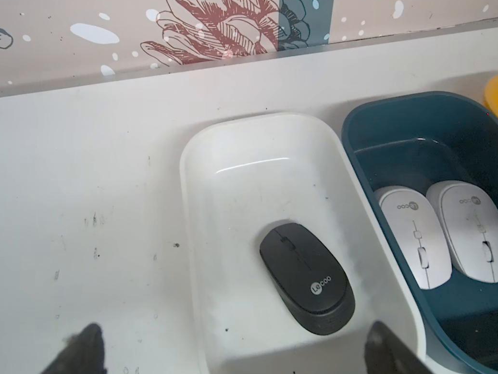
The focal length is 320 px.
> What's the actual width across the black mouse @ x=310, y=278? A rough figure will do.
0.06 meters
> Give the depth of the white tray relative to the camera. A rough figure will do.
0.38 meters
